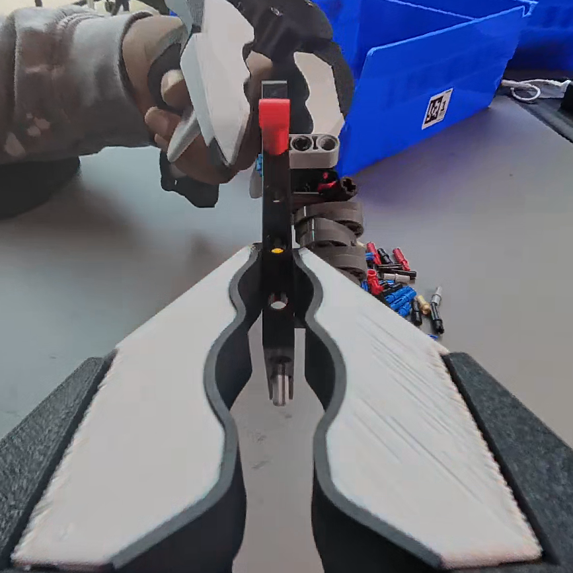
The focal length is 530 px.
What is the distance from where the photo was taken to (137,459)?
2.94 inches

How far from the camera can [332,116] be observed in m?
0.241

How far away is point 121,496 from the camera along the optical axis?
6.9 centimetres

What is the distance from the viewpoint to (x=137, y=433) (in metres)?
0.079

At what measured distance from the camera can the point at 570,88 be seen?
1.933ft

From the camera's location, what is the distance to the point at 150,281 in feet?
1.047

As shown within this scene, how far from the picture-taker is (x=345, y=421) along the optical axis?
82 mm

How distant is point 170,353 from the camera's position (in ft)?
0.313

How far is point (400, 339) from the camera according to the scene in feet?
0.327
